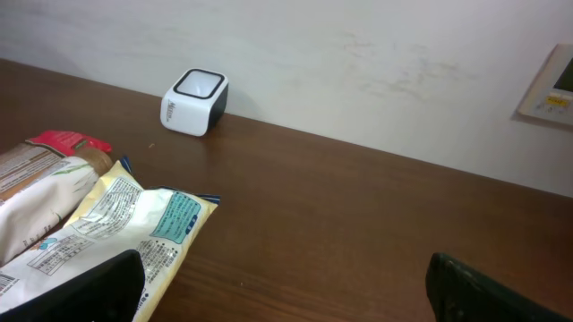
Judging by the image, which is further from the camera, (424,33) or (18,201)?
(424,33)

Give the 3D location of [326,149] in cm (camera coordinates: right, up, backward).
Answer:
(8.5, 2.0, -58.2)

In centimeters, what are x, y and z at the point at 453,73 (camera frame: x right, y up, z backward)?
(31.8, 16.2, -54.0)

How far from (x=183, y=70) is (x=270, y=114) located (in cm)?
21.1

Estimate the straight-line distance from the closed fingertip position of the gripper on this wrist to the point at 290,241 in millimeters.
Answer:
258

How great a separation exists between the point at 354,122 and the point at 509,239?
0.33 metres

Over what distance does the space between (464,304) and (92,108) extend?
0.64m

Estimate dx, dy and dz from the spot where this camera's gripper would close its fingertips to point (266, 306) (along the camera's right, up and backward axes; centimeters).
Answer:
(-1.6, -10.1, -17.3)

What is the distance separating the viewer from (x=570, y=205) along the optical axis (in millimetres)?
572

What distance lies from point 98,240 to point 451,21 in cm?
60.7

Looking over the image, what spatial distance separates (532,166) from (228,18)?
0.68m

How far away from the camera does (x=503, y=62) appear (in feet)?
1.70

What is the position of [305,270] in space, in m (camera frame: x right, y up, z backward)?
(0.024, -0.119, -0.312)

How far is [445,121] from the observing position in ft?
1.91

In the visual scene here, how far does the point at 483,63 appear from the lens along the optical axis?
523 mm

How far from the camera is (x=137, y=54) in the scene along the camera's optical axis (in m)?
0.63

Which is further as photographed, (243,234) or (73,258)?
(243,234)

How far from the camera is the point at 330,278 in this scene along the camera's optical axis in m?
0.31

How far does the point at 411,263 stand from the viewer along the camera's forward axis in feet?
1.15

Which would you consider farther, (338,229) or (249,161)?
(249,161)

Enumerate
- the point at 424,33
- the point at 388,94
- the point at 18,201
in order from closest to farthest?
the point at 18,201
the point at 424,33
the point at 388,94

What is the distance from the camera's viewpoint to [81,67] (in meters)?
0.67

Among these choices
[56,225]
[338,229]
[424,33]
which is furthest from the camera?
[424,33]

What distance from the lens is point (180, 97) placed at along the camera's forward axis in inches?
20.10

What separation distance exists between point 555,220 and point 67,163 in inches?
29.52

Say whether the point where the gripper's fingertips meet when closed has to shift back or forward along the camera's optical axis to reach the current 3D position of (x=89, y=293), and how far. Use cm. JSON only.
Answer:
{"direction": "back", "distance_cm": 2.5}

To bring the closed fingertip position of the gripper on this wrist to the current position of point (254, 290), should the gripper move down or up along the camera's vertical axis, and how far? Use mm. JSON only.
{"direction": "down", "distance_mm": 91}
